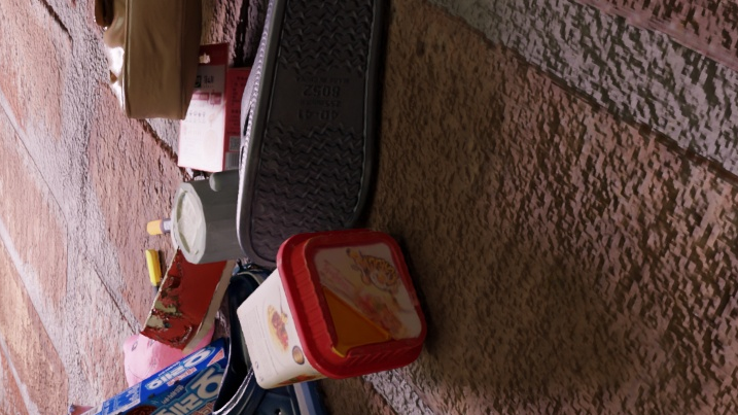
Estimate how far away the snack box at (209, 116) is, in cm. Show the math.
Edges: (222, 43), (206, 172)
True size parallel to the image plane ≈ 13.3 cm
Apparent size = sqrt((222 - 206)^2 + (172 - 43)^2) = 130 px
Focal length ≈ 940 px
Depth = focal length * true size / apparent size = 940 * 13.3 / 130 = 96.2 cm
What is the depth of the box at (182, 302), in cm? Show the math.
Edges: (223, 260), (186, 354)
True size parallel to the image plane ≈ 10.9 cm
Apparent size = sqrt((223 - 186)^2 + (354 - 260)^2) = 101 px
Depth = focal length * true size / apparent size = 940 * 10.9 / 101 = 101.4 cm
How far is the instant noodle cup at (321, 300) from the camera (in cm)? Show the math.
Edges: (237, 315), (424, 315)
True size parallel to the image plane ≈ 15.1 cm
Apparent size = 424 - 237 = 187 px
Depth = focal length * true size / apparent size = 940 * 15.1 / 187 = 75.9 cm
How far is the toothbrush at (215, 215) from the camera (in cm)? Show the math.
Edges: (210, 174), (215, 261)
True size parallel to the image plane ≈ 9.6 cm
Apparent size = sqrt((215 - 210)^2 + (261 - 174)^2) = 87 px
Depth = focal length * true size / apparent size = 940 * 9.6 / 87 = 103.7 cm
